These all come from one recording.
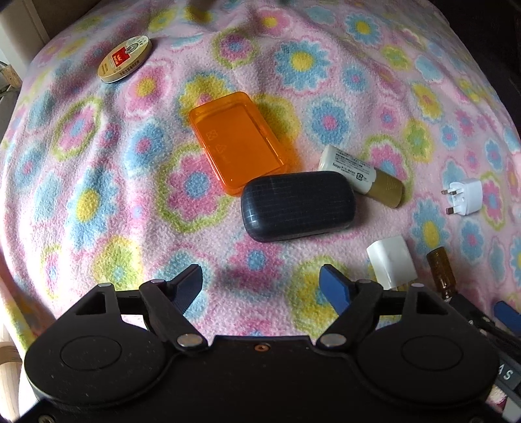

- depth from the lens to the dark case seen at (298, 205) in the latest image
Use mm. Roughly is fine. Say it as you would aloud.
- one hundred sixty-five millimetres
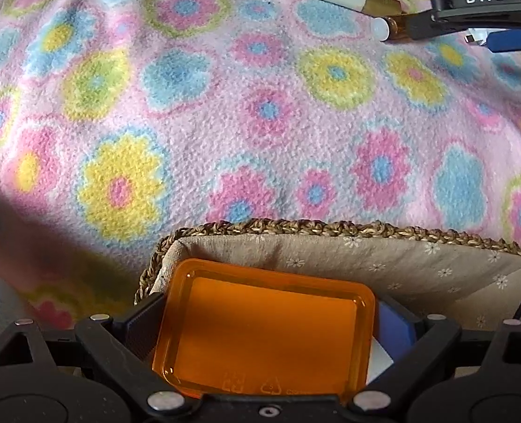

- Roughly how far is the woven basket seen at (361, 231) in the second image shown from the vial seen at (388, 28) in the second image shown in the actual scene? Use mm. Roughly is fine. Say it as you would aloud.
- one hundred seventy-seven millimetres
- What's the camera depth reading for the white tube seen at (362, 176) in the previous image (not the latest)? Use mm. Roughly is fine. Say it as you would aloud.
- one hundred ninety-one millimetres
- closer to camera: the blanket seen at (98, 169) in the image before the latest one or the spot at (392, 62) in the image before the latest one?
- the blanket seen at (98, 169) in the image before the latest one
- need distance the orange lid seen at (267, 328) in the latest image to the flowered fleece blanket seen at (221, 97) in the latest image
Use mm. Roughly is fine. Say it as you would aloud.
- one hundred thirty millimetres
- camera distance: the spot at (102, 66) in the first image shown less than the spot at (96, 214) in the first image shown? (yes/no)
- no
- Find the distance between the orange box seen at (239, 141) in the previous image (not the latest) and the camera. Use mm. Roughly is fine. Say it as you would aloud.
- one hundred ninety-one millimetres
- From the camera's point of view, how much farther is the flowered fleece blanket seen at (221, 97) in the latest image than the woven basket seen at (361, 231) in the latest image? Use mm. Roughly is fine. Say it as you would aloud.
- twenty-five millimetres
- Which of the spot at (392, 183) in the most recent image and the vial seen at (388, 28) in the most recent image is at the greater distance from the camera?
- the vial seen at (388, 28) in the most recent image
